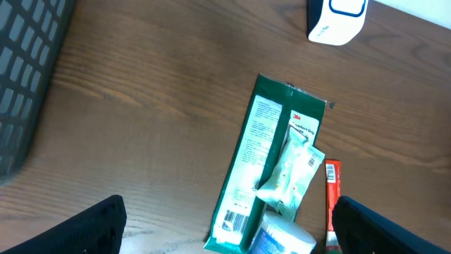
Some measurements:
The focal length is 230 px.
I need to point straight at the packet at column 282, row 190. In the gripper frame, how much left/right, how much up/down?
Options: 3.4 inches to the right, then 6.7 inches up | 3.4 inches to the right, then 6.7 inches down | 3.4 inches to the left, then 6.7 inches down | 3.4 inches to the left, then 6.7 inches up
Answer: 3.4 inches to the right, then 6.7 inches down
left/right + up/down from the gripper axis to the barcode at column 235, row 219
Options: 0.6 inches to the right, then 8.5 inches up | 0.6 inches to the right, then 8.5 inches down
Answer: 0.6 inches to the right, then 8.5 inches down
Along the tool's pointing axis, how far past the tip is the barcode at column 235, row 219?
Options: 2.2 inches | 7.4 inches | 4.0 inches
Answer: 7.4 inches
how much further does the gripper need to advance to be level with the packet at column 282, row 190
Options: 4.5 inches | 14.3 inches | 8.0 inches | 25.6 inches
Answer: 8.0 inches
